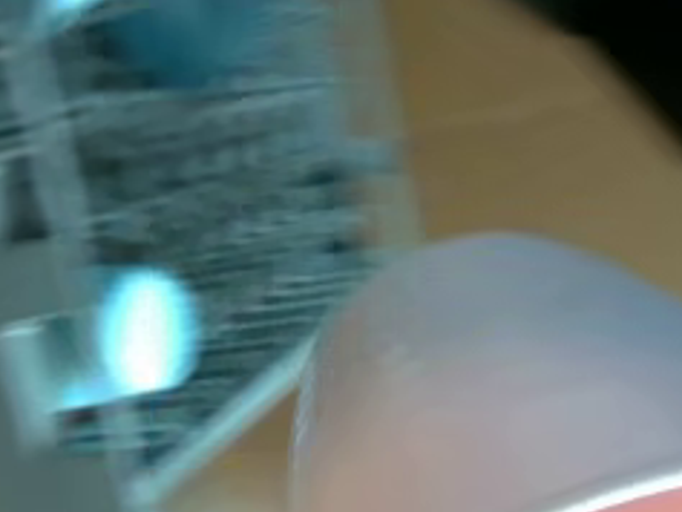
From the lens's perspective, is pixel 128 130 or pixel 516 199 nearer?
pixel 128 130

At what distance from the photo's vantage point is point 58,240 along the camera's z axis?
38.2cm

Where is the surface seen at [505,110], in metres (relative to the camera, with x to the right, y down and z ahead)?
(0.157, -0.140, 0.953)

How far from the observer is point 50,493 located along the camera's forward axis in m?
0.408

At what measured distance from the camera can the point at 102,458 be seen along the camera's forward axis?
15.68 inches

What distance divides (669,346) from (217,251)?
23.18 inches

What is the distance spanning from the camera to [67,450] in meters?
0.404

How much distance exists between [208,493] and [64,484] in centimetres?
25.9

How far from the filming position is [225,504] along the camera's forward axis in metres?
0.678

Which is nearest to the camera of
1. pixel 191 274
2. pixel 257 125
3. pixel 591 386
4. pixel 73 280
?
pixel 591 386

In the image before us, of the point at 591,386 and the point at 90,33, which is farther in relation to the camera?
the point at 90,33

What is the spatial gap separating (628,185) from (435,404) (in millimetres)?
883

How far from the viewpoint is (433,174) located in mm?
987

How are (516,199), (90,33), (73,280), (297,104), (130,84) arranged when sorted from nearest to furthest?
(73,280)
(90,33)
(130,84)
(297,104)
(516,199)

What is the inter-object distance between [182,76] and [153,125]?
0.067 metres

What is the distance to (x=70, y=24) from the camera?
500 mm

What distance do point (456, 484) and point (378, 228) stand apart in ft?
2.570

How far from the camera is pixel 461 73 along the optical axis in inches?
37.78

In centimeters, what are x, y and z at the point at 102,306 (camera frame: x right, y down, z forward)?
(-10.4, 2.2, 39.8)

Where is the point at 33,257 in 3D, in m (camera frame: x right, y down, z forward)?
(-0.131, 0.001, 0.387)

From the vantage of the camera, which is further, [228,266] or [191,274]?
[228,266]

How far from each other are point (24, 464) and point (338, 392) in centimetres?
34.2

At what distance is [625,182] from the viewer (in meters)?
0.927
